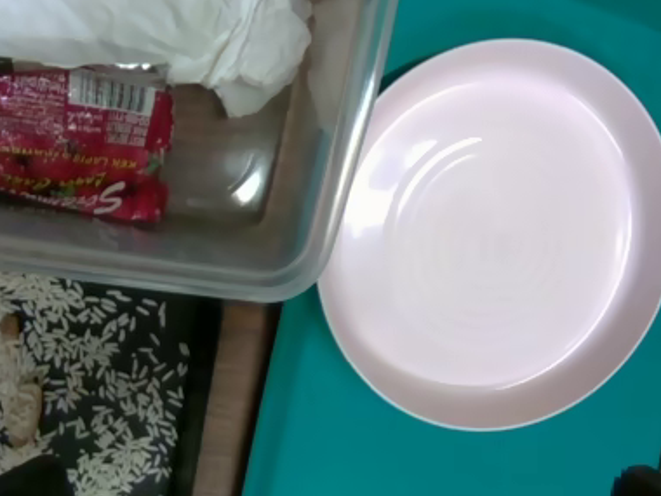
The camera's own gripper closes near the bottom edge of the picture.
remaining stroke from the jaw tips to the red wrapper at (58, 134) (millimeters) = 159
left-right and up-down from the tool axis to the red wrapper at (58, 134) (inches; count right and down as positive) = (-4.5, -1.1)
